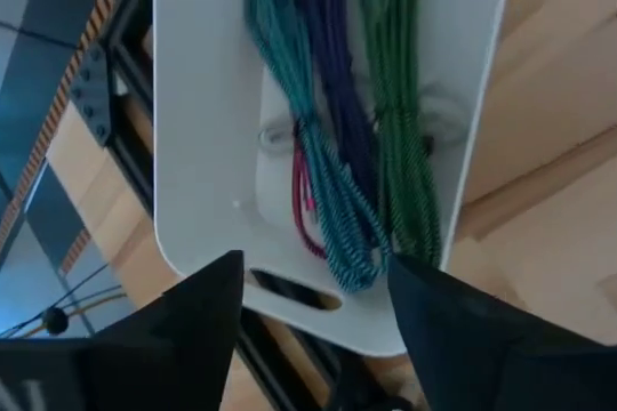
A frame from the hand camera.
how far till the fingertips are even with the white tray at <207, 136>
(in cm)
10.1 cm
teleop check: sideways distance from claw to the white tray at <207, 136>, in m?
left: 0.054 m
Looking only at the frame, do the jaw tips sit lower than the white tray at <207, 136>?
yes
